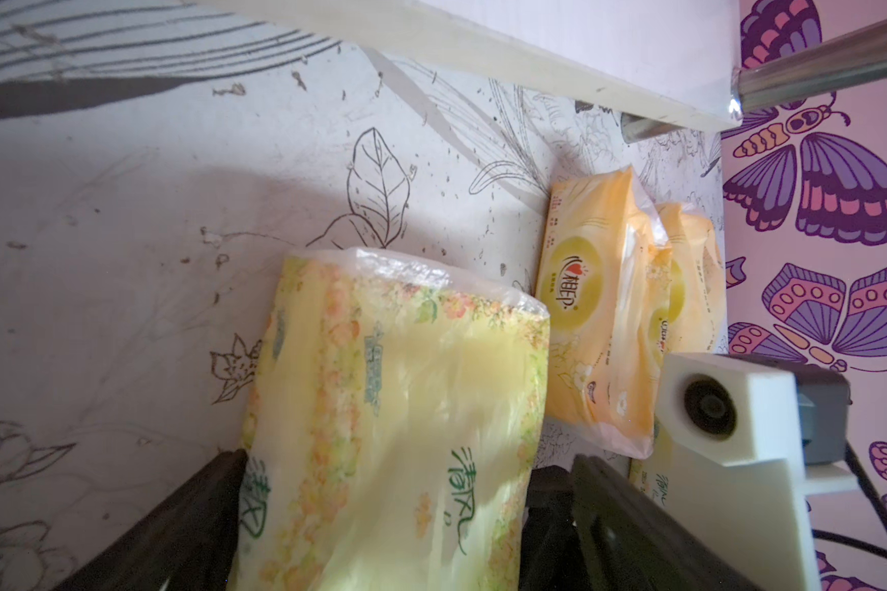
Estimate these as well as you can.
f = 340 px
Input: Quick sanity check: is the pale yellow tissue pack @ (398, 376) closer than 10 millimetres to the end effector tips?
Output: nope
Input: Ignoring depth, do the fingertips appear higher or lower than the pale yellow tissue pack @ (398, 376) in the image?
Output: lower
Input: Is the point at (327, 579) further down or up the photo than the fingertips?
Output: down
